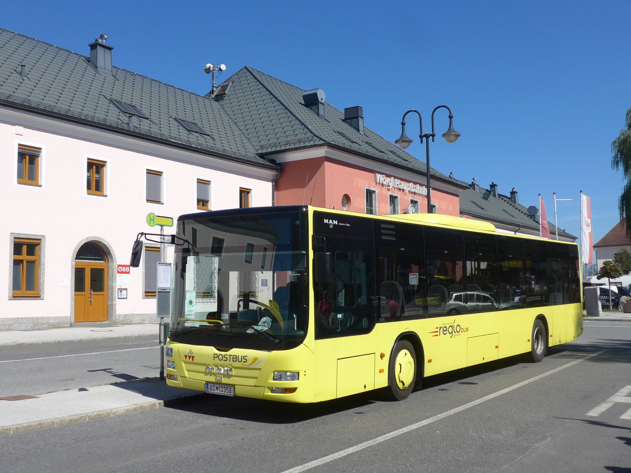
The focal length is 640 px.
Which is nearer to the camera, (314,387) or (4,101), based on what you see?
(314,387)

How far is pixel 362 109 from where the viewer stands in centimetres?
4397

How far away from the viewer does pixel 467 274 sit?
11.2 meters

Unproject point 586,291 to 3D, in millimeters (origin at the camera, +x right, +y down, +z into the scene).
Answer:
(15583, 3165, 36688)

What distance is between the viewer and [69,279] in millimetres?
24484

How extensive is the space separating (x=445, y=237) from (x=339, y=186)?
78.1ft

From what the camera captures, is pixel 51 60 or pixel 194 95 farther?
pixel 194 95

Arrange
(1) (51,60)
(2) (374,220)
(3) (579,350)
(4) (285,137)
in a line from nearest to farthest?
1. (2) (374,220)
2. (3) (579,350)
3. (1) (51,60)
4. (4) (285,137)

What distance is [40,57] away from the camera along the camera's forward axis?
2834 centimetres

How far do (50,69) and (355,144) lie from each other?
17.1 m

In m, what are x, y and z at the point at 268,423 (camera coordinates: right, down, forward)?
(-0.56, 2.26, 7.67)

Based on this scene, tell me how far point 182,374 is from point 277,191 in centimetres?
2735

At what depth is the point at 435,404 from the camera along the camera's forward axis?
29.2ft

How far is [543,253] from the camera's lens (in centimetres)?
1461

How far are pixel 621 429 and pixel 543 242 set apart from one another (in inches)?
314

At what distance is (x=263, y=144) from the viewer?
3572 cm

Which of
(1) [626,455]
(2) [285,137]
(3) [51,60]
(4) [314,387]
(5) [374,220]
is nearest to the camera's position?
(1) [626,455]

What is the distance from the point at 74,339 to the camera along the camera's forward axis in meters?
19.5

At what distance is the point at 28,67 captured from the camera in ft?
87.0

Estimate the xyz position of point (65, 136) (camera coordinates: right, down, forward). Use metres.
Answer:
(-9.72, -3.89, 24.77)

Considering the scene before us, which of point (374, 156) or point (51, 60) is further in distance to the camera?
point (374, 156)

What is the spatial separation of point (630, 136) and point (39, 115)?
27.9 metres

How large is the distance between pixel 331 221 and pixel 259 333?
169 centimetres
